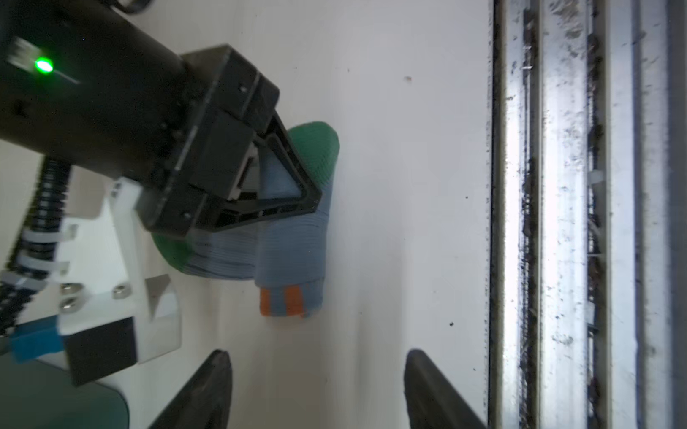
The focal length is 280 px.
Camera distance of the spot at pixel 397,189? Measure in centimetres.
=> About 19.4 centimetres.
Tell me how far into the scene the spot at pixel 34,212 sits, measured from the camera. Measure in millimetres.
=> That's 100 millimetres.
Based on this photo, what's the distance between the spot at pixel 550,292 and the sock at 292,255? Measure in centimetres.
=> About 14.7 centimetres apart.
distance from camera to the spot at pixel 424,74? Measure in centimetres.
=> It's 19.1 centimetres away.
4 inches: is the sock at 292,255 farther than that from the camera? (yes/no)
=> yes
